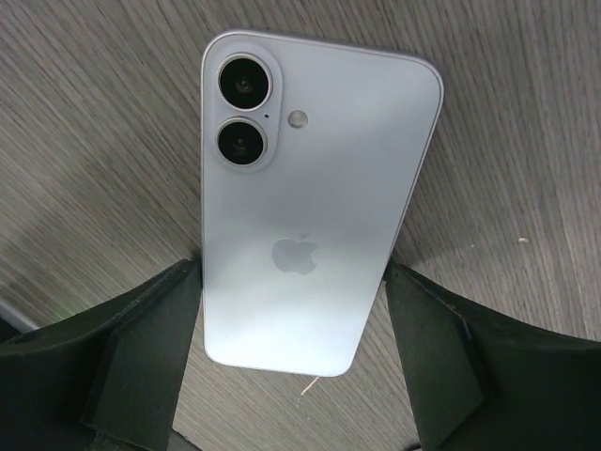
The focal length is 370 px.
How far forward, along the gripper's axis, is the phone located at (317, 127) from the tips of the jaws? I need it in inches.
about 0.5 inches
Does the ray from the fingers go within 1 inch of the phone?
no
